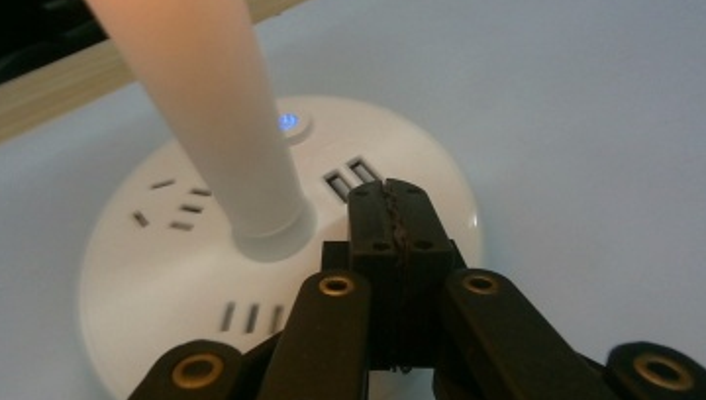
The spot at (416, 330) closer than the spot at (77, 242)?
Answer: yes
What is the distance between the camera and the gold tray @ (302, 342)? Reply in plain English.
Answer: This image doesn't seem to have a gold tray in it.
